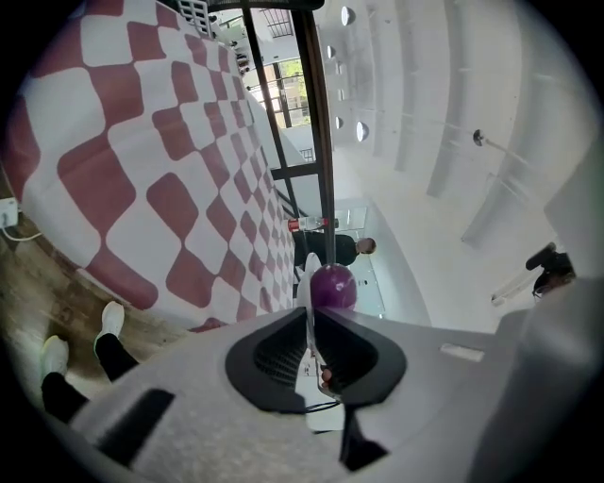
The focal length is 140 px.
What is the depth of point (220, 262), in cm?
26.8
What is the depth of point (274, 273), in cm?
57.0
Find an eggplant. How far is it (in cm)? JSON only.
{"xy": [332, 287], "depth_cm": 11.2}
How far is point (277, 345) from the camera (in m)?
0.072
